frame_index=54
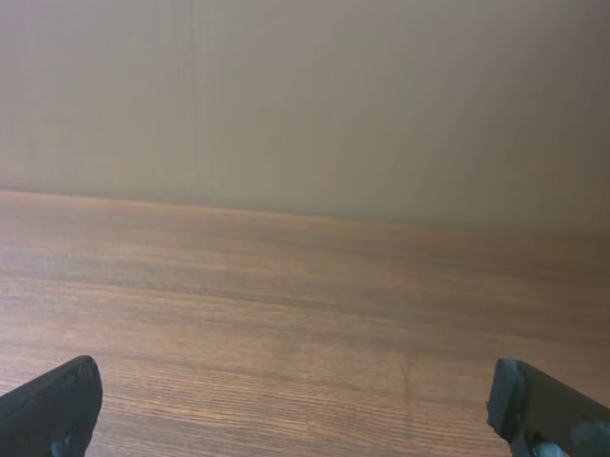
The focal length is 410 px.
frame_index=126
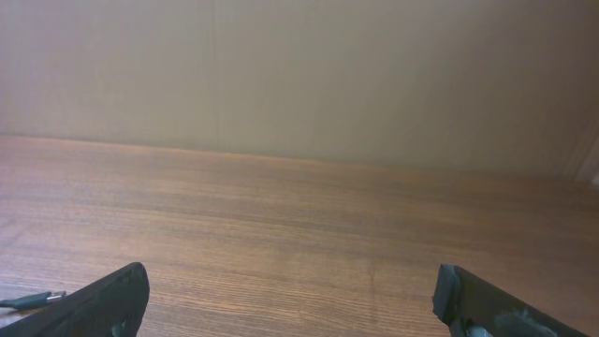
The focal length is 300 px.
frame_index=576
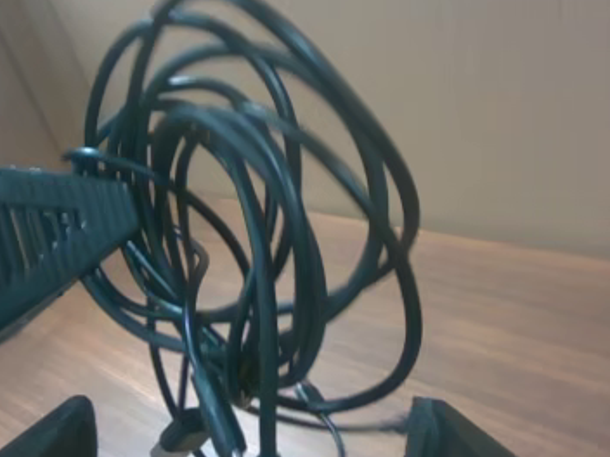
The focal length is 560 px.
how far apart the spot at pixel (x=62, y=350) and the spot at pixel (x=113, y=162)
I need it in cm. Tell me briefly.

Just about 66.2 centimetres.

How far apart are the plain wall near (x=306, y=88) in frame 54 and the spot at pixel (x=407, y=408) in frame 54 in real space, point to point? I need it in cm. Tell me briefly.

Somewhere around 42.6 centimetres.

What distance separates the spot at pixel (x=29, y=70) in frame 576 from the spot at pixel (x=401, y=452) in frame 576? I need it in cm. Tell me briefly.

Best guess: 87.7 centimetres.

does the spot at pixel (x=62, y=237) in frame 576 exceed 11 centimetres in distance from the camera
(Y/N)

Y

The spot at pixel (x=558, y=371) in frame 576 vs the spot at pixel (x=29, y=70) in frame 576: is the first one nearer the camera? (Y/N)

Y

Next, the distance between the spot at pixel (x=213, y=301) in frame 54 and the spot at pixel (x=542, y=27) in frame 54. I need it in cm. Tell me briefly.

That's roughly 51.9 centimetres.

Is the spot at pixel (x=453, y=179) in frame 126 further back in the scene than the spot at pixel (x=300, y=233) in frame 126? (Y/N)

Y

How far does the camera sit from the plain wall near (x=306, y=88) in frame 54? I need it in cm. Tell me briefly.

57.2 centimetres, roughly.

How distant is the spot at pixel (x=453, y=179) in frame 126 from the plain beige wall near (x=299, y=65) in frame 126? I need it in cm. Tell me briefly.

About 36.7 centimetres apart.

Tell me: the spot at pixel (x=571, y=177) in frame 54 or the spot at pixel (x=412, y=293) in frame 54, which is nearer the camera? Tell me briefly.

The spot at pixel (x=412, y=293) in frame 54 is nearer.

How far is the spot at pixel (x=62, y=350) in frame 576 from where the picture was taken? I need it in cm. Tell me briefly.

The depth is 74.2 centimetres.

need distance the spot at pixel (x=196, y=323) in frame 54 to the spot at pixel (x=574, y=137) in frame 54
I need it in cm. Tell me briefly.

The distance is about 55.2 centimetres.

